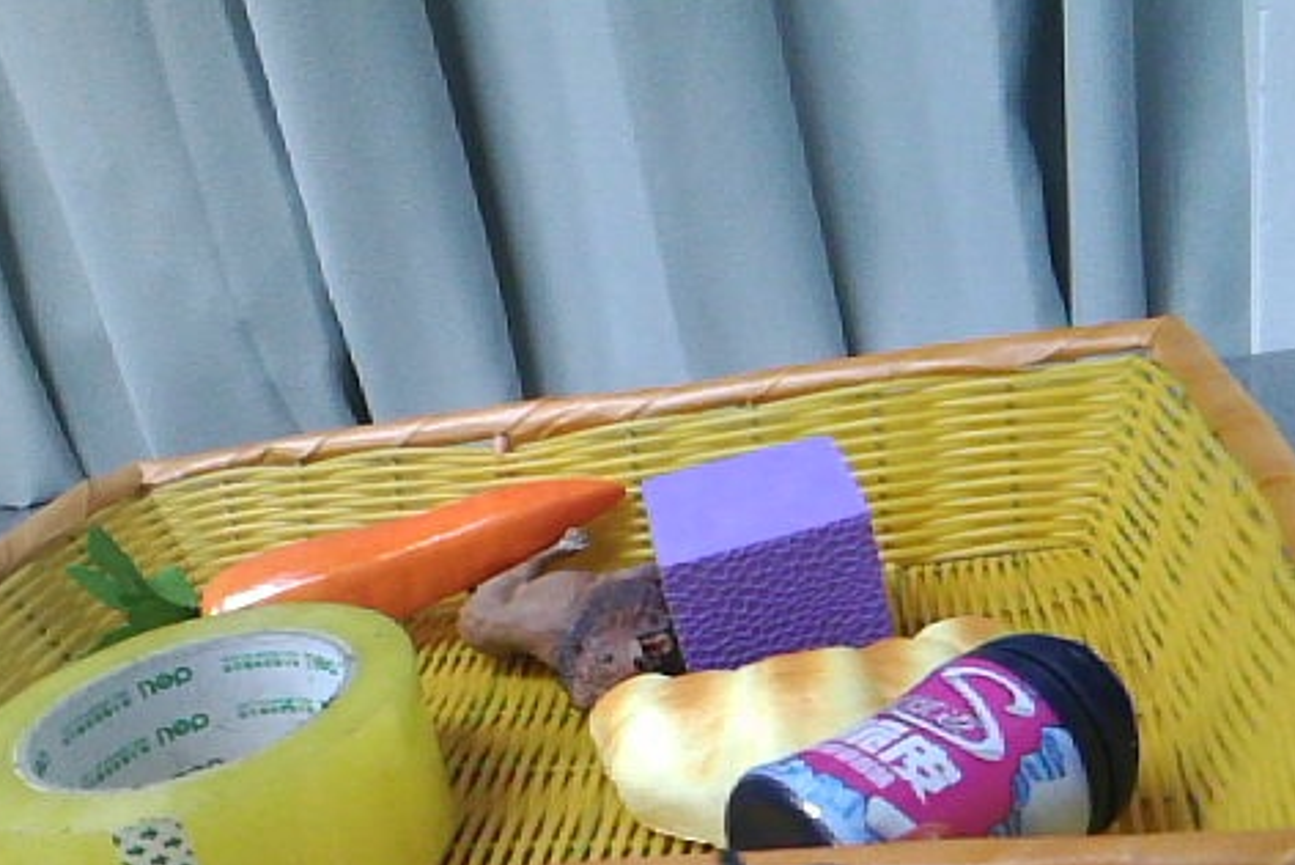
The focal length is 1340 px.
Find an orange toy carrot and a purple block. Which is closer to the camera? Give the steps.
Orange toy carrot: at (396, 567), depth ≈ 44.5 cm
Purple block: at (766, 553), depth ≈ 35.7 cm
Compare the depths: 35.7 < 44.5
Closer to the camera: purple block
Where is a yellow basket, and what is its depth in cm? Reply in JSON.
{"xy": [1090, 484], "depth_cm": 44.1}
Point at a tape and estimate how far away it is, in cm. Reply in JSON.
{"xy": [187, 731], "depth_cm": 37.9}
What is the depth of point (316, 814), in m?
0.305
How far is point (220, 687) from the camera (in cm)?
37.9
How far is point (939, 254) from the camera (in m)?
0.644
